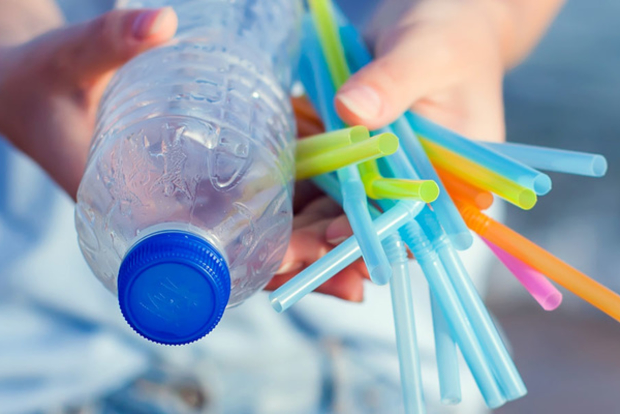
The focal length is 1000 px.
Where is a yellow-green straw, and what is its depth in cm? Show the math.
Pixel: (479, 175)
Endpoints: (419, 140), (535, 204)
Span in pixels = sqrt((535 - 419)**2 + (204 - 140)**2) = 132 px
Actual span ~ 3.8 cm
Distance from the camera = focal length * actual span / span in pixels = 1000 * 3.8 / 132 = 28.8 cm
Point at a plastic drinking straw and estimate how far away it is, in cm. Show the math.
Pixel: (348, 172)
Endpoints: (304, 19), (382, 283)
Span in pixels = sqrt((382 - 304)**2 + (283 - 19)**2) = 275 px
Actual span ~ 7.9 cm
Distance from the camera = focal length * actual span / span in pixels = 1000 * 7.9 / 275 = 28.7 cm
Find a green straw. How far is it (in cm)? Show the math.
Pixel: (347, 155)
Endpoints: (297, 171), (397, 140)
Span in pixels = sqrt((397 - 297)**2 + (171 - 140)**2) = 105 px
Actual span ~ 3.0 cm
Distance from the camera = focal length * actual span / span in pixels = 1000 * 3.0 / 105 = 28.6 cm
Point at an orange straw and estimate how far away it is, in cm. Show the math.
Pixel: (464, 190)
Endpoints: (433, 165), (490, 205)
Span in pixels = sqrt((490 - 433)**2 + (205 - 165)**2) = 70 px
Actual span ~ 2.1 cm
Distance from the camera = focal length * actual span / span in pixels = 1000 * 2.1 / 70 = 30.0 cm
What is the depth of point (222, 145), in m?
0.294
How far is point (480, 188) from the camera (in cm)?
29.0
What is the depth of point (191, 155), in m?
0.288
